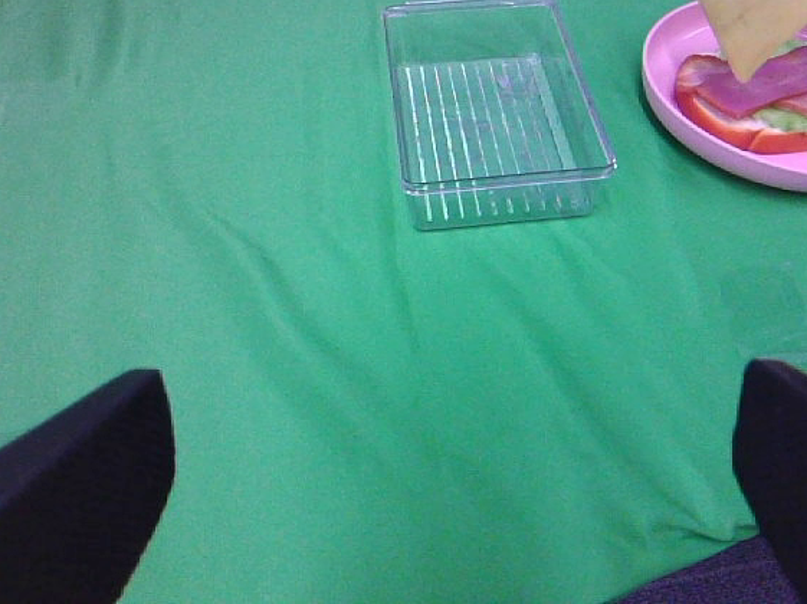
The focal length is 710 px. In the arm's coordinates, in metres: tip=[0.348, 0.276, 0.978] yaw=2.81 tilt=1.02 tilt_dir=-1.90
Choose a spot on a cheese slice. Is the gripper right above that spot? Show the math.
Cheese slice: at (758, 6)
Where the gripper would land: below the image
Error right in the image ~ 0.174 m
Error up in the image ~ 0.296 m
Image right, in the arm's axes = (cos(yaw), sin(yaw)) = (cos(2.81), sin(2.81)) = (-0.946, 0.326)
Image up, in the arm's axes = (-sin(yaw), cos(yaw)) = (-0.326, -0.946)
Move = error right * image right + error up * image up = 0.174 * (-0.946, 0.326) + 0.296 * (-0.326, -0.946) = (-0.261, -0.223) m
Target = tip + move = (0.348, 0.276) + (-0.261, -0.223) = (0.087, 0.053) m
Length of the move = sqrt((-0.261)**2 + (-0.223)**2) = 0.343 m
Lined up (within 0.02 m)? 0.343 >= 0.02, so no
